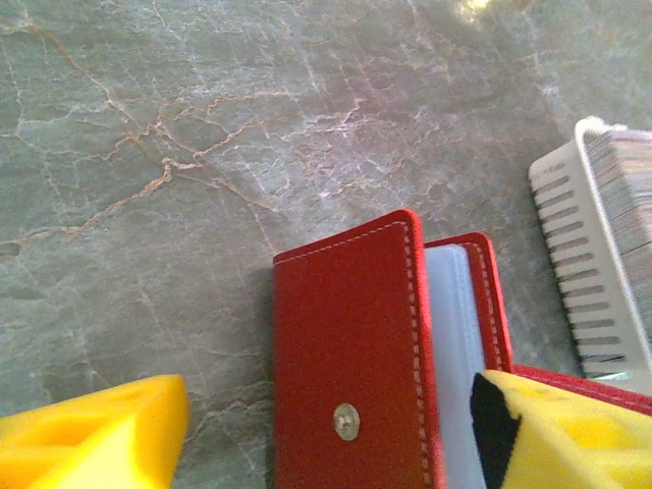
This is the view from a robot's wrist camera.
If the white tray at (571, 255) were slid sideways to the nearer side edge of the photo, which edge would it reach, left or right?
right

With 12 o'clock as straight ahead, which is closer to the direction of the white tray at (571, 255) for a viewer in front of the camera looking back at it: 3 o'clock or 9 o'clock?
9 o'clock

